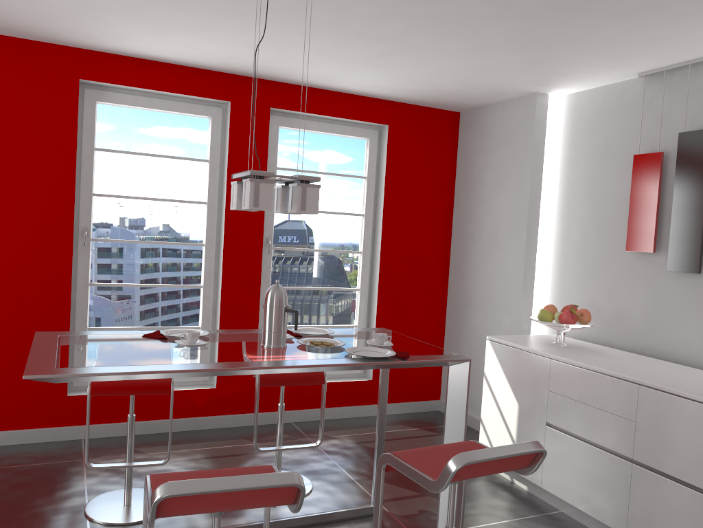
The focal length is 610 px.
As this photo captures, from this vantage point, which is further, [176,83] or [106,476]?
[176,83]

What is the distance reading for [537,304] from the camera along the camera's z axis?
460 centimetres

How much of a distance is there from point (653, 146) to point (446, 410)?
7.36 ft

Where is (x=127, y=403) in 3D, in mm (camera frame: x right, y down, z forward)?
(-1568, 977, 4258)

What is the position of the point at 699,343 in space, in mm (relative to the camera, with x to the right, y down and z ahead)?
(1958, 446, 3421)

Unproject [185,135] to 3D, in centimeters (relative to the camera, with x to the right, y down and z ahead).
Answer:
(-121, -93, 441)

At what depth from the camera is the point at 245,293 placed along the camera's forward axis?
456 cm

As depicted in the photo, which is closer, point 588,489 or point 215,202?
point 588,489

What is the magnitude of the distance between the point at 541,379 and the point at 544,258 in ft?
4.10

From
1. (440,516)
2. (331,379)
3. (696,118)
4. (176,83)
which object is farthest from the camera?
(331,379)

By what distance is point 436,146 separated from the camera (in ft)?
17.0

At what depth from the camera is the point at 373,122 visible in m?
4.90

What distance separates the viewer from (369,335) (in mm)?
3042

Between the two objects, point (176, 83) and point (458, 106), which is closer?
point (176, 83)

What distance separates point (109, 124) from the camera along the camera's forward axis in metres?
4.20

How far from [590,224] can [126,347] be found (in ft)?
10.3

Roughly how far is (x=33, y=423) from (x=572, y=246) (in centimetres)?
386

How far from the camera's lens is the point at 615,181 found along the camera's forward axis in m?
3.99

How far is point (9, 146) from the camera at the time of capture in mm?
3847

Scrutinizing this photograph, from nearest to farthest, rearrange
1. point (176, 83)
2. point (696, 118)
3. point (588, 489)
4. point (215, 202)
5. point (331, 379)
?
point (588, 489)
point (696, 118)
point (176, 83)
point (215, 202)
point (331, 379)

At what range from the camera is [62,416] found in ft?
13.4

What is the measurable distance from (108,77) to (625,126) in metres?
3.41

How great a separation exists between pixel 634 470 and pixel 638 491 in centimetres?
10
